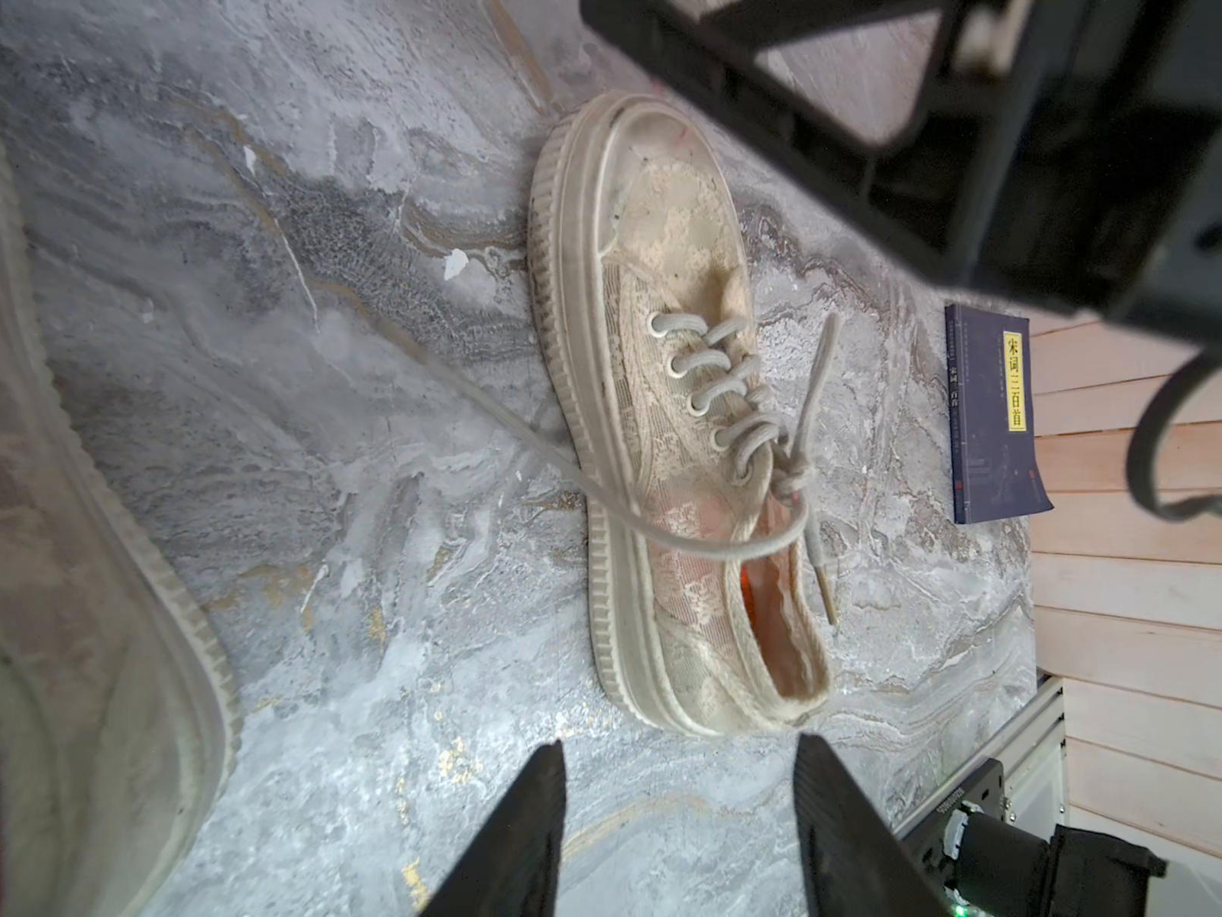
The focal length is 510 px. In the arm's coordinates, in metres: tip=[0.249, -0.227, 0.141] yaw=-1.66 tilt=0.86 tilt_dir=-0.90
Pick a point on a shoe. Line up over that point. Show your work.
Shoe: pixel (95, 673)
Going straight down, the gripper lands at: (465, 637)
Error right in the picture ≈ -0.091 m
Error up in the picture ≈ 0.008 m, ignoring height (the point only appears below the landing spot because of the viewpoint)
Picture right, in the arm's axes = (cos(yaw), sin(yaw)) = (cos(-1.66), sin(-1.66)) = (-0.089, -0.996)
Picture up, in the arm's axes = (-sin(yaw), cos(yaw)) = (0.996, -0.089)
Move = error right * picture right + error up * picture up = -0.091 * (-0.089, -0.996) + 0.008 * (0.996, -0.089) = (0.016, 0.090) m
New position = tip + move = (0.249, -0.227) + (0.016, 0.090) = (0.265, -0.137) m
Length of the move = sqrt(0.016^2 + 0.090^2) = 0.091 m
Already lined up (within 0.02 m)? 0.091 >= 0.02, so no
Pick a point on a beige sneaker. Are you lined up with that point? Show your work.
Beige sneaker: pixel (706, 641)
Going straight down, the gripper lands at: (465, 637)
Error right in the picture ≈ 0.064 m
Error up in the picture ≈ 0.000 m
Picture right, in the arm's axes = (cos(yaw), sin(yaw)) = (cos(-1.66), sin(-1.66)) = (-0.089, -0.996)
Picture up, in the arm's axes = (-sin(yaw), cos(yaw)) = (0.996, -0.089)
Move = error right * picture right + error up * picture up = 0.064 * (-0.089, -0.996) + 0.000 * (0.996, -0.089) = (-0.006, -0.064) m
New position = tip + move = (0.249, -0.227) + (-0.006, -0.064) = (0.243, -0.291) m
Length of the move = sqrt((-0.006)^2 + (-0.064)^2) = 0.064 m
Lined up (within 0.02 m)? 0.064 >= 0.02, so no
